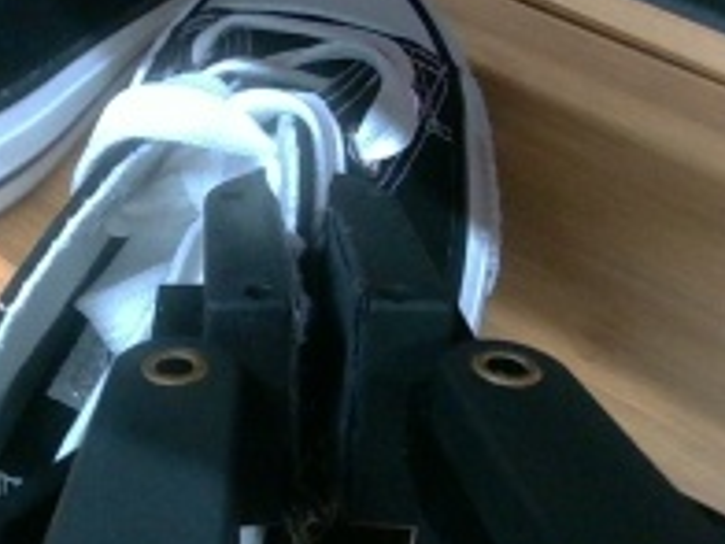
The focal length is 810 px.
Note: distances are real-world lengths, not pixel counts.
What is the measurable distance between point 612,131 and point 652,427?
96 millimetres

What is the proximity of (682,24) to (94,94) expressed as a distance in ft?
0.654

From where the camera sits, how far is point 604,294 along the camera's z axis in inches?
8.59

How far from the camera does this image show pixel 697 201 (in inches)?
9.57

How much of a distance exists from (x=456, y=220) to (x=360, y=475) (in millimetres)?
71

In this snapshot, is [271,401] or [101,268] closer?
[271,401]

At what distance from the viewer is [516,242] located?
0.732ft

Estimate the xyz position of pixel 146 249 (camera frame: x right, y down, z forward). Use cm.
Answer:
(-3.6, -0.4, 13.0)

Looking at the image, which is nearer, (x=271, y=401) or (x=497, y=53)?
(x=271, y=401)

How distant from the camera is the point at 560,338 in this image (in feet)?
0.680

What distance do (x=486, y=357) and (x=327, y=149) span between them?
0.054m

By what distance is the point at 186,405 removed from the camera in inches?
2.65

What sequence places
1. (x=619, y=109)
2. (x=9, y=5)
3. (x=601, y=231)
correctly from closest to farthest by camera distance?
(x=9, y=5)
(x=601, y=231)
(x=619, y=109)

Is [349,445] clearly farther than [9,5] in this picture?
No

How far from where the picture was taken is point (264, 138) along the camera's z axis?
0.116 metres

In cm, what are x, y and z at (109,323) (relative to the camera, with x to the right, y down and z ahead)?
(-4.4, 0.9, 13.5)

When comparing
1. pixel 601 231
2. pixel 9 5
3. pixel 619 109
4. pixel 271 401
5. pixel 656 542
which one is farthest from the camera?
pixel 619 109

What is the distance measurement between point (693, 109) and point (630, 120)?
0.022 meters

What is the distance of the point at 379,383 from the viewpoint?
0.081m

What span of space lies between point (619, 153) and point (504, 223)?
0.048 meters

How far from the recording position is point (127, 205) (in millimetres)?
124

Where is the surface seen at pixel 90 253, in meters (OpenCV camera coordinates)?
(-0.044, -0.003, 0.125)

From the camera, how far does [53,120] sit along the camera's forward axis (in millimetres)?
187
